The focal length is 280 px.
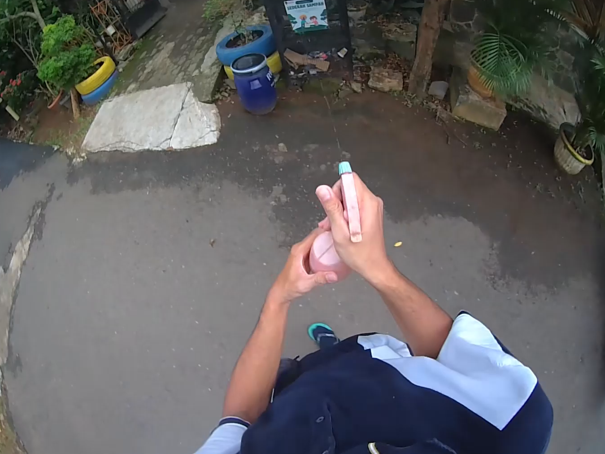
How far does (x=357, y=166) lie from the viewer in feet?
6.696

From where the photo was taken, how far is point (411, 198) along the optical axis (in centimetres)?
186.7

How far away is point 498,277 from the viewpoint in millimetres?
1570

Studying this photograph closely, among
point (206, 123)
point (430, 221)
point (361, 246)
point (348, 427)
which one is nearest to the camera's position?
point (348, 427)

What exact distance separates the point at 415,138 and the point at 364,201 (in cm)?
209.2

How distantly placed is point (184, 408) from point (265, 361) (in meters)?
1.348

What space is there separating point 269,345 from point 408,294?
25.8 cm

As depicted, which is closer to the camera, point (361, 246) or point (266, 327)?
point (361, 246)

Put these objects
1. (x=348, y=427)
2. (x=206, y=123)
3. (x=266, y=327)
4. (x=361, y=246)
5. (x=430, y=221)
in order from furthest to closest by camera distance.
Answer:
(x=206, y=123) > (x=430, y=221) > (x=266, y=327) > (x=361, y=246) > (x=348, y=427)

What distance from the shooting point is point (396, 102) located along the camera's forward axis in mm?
2226

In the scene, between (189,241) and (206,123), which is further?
(206,123)

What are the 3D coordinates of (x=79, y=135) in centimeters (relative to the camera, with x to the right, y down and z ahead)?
(-295.6, -126.6, 265.6)

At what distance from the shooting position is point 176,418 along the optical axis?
1234 millimetres

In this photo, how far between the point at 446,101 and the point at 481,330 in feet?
8.606

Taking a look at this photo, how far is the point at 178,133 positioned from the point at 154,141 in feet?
0.975

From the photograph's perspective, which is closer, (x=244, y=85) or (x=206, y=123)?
(x=244, y=85)

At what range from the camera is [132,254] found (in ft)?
6.112

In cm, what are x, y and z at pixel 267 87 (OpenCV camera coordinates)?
(-26.4, -114.8, 204.0)

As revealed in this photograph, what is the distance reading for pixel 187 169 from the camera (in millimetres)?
2130

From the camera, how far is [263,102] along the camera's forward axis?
2146 millimetres

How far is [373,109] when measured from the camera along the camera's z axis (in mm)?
2245

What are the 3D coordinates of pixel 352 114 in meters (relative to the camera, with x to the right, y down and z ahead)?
(0.454, -0.975, 2.243)

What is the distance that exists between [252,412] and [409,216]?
1680 millimetres
